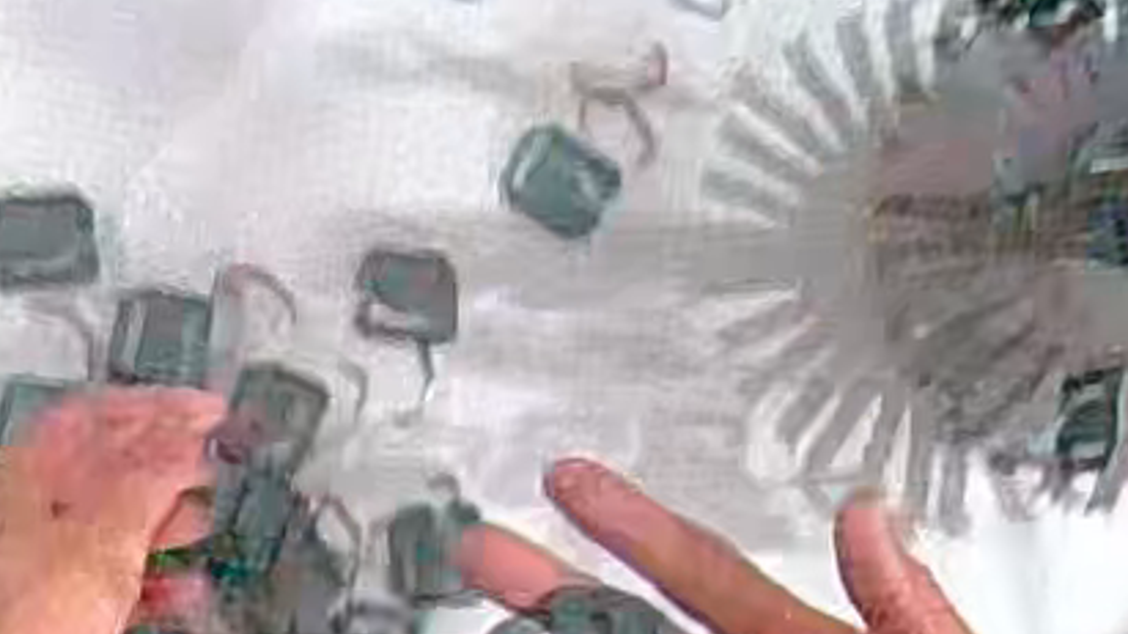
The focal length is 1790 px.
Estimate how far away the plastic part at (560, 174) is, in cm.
67.9
